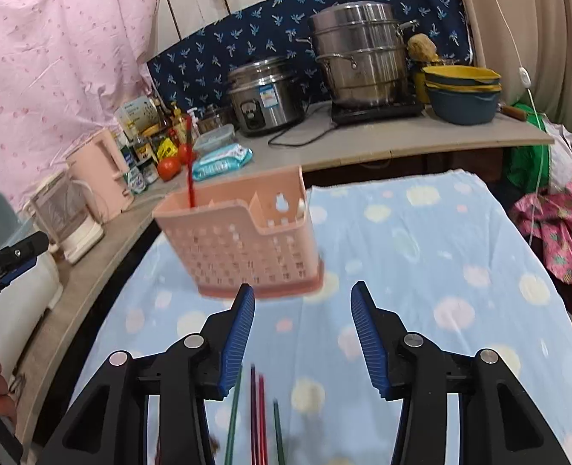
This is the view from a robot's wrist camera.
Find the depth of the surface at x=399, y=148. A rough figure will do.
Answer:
Approx. 53 centimeters.
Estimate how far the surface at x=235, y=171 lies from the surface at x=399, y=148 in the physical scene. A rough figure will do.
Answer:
Approx. 42 centimeters.
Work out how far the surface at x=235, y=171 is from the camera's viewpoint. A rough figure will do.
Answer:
Approx. 69 centimeters.
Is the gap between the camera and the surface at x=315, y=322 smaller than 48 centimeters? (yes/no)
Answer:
Yes.
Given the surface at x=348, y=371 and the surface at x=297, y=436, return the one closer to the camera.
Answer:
The surface at x=297, y=436.
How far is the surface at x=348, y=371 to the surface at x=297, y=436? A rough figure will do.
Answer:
Approx. 8 centimeters.
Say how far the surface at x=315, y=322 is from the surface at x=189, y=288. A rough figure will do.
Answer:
Approx. 21 centimeters.
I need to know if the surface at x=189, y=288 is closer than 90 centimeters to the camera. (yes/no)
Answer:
Yes.
